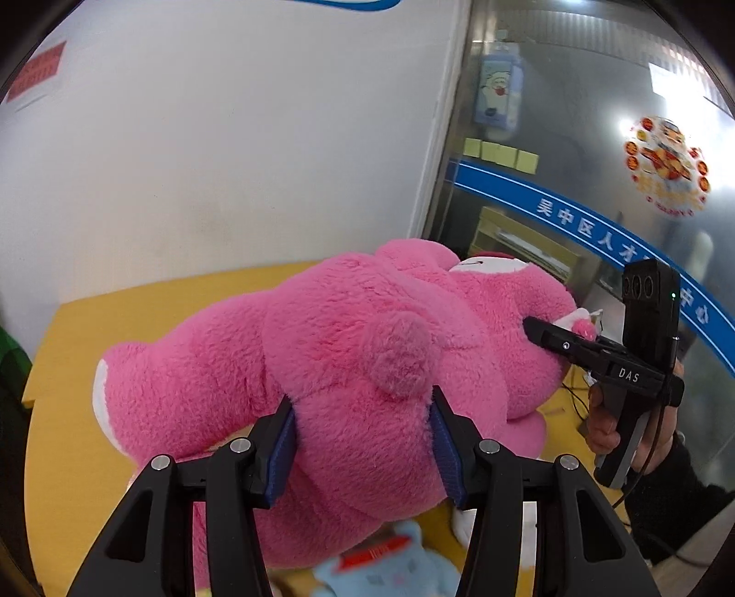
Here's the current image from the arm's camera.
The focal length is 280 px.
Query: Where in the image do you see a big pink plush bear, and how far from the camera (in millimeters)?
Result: (348, 367), 104 millimetres
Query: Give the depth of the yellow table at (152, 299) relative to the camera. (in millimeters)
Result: Somewhere near 598 millimetres.
